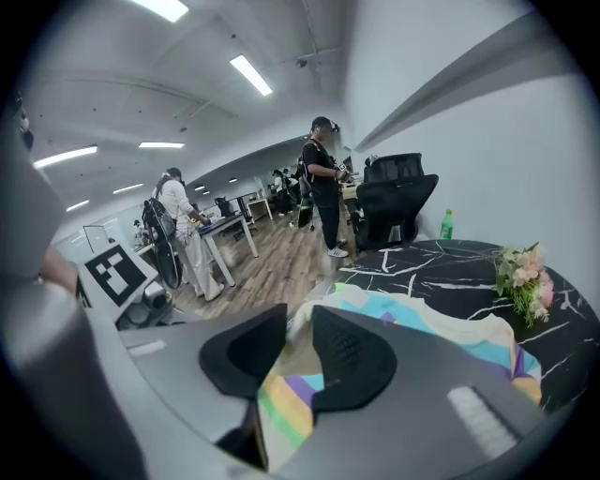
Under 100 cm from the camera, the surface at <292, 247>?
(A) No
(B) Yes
A

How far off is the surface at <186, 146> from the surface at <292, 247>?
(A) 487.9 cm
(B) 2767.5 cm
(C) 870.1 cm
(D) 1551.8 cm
A

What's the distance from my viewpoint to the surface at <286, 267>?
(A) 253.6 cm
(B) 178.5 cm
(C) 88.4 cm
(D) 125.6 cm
B

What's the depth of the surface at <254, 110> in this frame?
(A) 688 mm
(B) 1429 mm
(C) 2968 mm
C

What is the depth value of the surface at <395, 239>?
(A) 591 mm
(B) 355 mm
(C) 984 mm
C

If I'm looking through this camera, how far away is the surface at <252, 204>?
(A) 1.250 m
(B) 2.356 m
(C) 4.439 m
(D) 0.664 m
C

